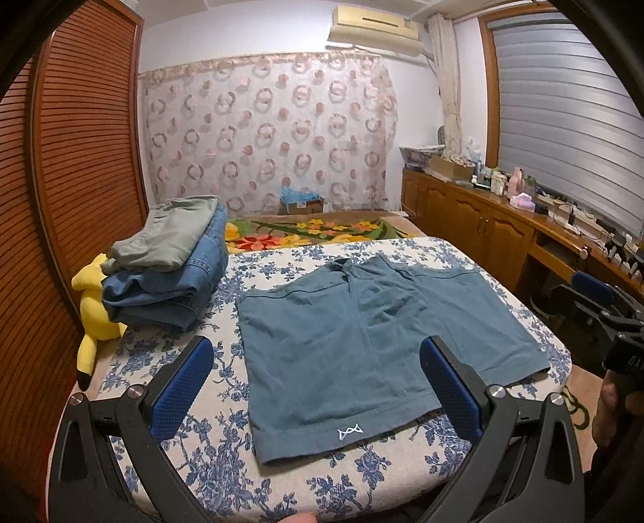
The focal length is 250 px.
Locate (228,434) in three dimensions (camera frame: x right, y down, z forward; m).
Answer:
(-0.090, 0.171, 0.207)

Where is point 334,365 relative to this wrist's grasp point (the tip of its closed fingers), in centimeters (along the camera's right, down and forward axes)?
(2.3, 8.1, 15.9)

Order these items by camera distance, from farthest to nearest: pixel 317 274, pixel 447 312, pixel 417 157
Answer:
pixel 417 157, pixel 317 274, pixel 447 312

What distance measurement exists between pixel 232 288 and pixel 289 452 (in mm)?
318

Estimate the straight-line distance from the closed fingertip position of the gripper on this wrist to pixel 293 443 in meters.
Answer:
0.15

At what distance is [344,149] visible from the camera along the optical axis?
7.290 ft

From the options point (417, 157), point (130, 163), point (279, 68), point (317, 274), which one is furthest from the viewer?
point (417, 157)

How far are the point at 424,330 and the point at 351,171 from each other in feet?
7.52

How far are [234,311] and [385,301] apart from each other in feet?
0.80

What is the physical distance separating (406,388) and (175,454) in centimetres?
26.8

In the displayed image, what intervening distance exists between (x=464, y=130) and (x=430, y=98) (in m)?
0.58

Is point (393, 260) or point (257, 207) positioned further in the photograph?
point (257, 207)

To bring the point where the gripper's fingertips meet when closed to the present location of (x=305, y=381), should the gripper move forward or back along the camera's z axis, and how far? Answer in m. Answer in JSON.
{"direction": "forward", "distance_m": 0.138}

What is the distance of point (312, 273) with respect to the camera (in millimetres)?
481

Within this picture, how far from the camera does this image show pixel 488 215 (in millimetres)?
1405

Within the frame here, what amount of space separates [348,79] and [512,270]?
2160mm

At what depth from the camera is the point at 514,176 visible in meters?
1.32

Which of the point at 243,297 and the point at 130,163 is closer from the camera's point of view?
the point at 243,297

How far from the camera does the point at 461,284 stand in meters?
0.43

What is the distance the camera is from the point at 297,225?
1522 millimetres

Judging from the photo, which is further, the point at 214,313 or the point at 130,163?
the point at 130,163

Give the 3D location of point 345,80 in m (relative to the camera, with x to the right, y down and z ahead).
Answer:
(0.291, -1.824, 1.869)

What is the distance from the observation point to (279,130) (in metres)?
2.03

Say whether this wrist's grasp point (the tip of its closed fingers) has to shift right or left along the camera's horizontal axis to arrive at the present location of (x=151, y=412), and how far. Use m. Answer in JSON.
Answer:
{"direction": "left", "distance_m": 0.051}

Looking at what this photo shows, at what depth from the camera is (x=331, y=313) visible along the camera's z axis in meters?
0.37

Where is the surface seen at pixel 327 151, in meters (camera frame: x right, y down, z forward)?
(0.109, -1.152, 2.207)

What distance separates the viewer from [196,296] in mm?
341
